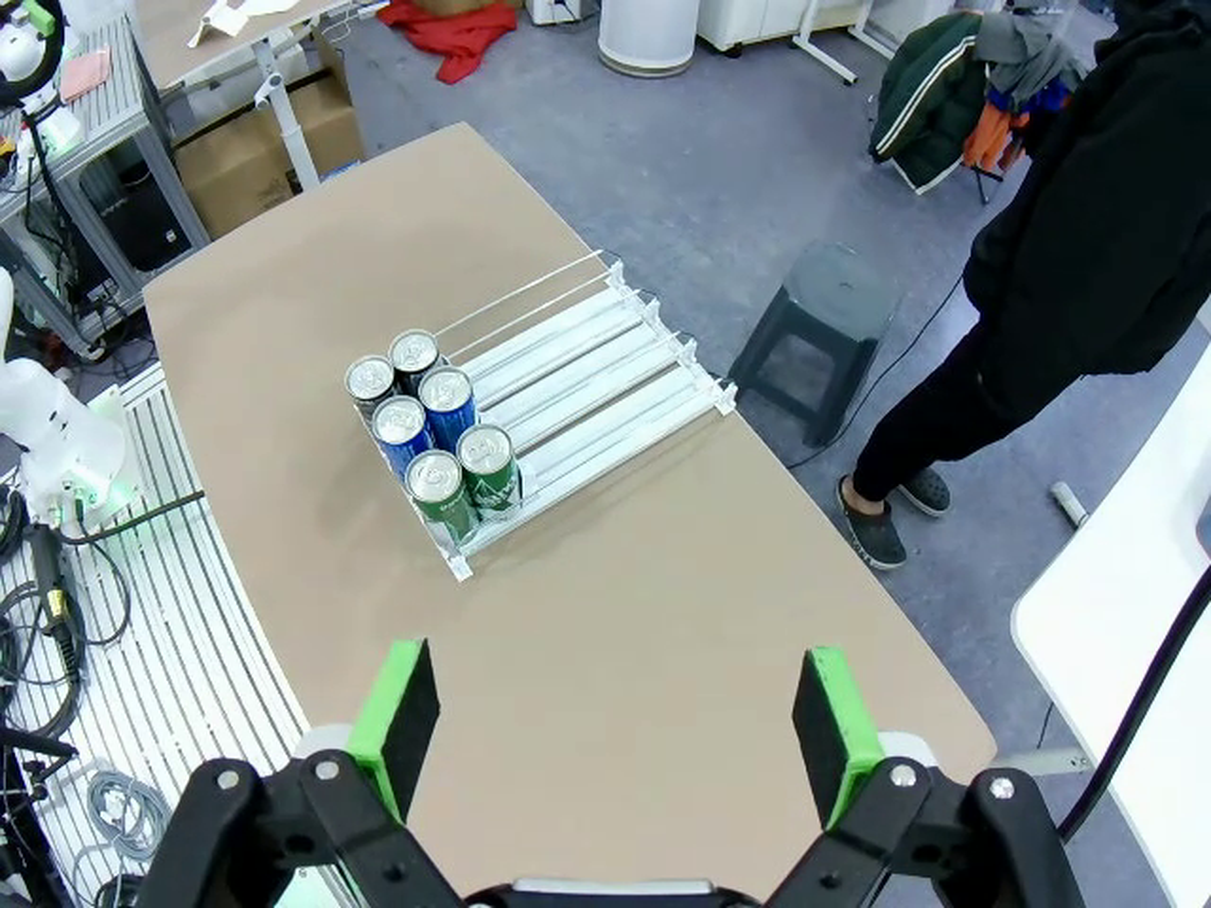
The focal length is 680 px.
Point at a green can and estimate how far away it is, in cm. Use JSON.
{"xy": [436, 483], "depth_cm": 59.7}
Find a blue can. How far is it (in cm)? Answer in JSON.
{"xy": [447, 398], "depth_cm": 63.3}
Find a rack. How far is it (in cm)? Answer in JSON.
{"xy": [591, 386], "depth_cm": 80.2}
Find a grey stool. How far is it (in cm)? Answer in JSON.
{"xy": [835, 303], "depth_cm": 146.3}
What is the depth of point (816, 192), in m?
2.21
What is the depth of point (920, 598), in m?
1.65
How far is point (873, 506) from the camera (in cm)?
162.0
